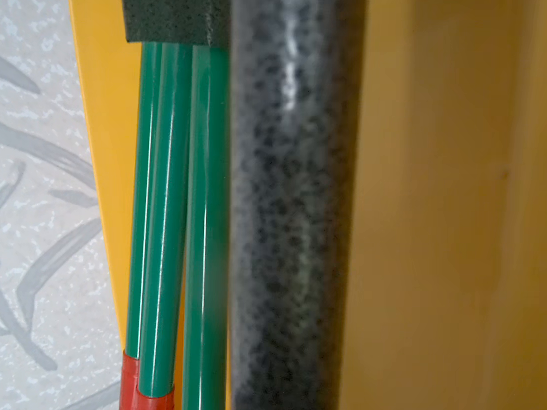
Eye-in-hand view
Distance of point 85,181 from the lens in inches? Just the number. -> 13.7
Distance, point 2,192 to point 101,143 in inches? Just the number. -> 6.8
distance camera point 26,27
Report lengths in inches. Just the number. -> 12.2
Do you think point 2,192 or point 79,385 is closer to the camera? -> point 2,192
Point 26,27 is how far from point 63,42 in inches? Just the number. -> 1.3
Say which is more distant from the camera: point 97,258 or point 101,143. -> point 97,258
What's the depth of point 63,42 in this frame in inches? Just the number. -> 12.9
